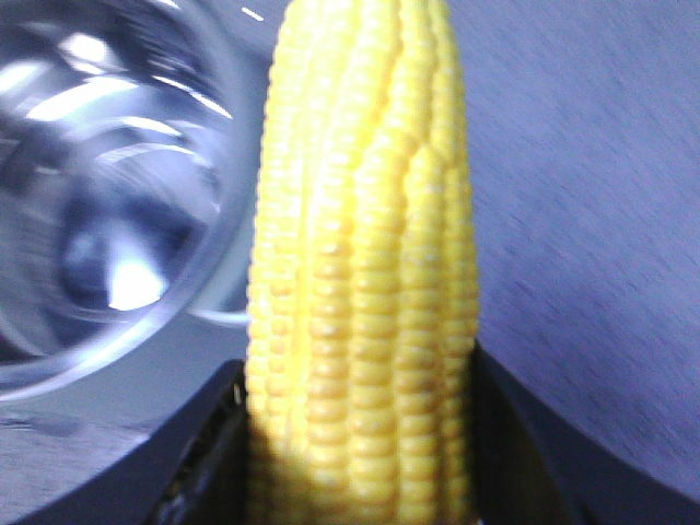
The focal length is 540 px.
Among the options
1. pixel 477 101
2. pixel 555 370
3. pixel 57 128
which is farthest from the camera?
pixel 477 101

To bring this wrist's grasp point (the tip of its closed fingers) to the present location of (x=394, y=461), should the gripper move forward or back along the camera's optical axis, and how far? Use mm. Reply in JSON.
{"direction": "back", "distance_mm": 30}

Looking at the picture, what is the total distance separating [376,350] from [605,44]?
15.19 inches

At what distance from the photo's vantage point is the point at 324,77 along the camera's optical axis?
0.099 metres

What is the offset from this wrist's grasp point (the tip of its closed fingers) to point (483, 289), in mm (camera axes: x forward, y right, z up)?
(228, 85, 7)

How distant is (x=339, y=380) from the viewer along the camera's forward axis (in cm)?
8.9

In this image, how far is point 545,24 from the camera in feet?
1.315

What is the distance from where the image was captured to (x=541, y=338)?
0.330 meters

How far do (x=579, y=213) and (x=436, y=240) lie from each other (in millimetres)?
289

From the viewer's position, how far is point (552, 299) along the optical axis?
1.104 ft

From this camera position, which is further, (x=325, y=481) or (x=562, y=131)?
(x=562, y=131)

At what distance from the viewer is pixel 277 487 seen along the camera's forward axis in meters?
0.085

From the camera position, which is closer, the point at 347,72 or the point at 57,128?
the point at 347,72

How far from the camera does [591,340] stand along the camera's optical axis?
0.326 metres

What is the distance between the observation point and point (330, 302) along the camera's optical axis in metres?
0.090

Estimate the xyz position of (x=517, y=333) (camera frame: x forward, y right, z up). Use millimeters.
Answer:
(333, 105, -51)

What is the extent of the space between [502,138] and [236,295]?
23.3 cm

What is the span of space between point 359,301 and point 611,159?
1.079ft

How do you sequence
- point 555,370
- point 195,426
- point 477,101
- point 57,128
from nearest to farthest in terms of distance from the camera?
1. point 195,426
2. point 555,370
3. point 57,128
4. point 477,101

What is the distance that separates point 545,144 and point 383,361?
32.2 centimetres

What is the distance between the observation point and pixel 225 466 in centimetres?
7.8

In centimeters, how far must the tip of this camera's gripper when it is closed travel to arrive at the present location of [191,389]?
18.5

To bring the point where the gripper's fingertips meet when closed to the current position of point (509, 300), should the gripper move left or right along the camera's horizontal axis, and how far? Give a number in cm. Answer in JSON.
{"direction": "right", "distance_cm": 9.9}

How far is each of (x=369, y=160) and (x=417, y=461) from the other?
2.01 inches

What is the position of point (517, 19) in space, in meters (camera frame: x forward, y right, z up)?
(0.405, 0.128, 0.172)

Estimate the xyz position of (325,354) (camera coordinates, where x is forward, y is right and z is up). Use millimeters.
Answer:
(89, -4, -17)

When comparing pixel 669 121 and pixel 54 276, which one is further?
pixel 669 121
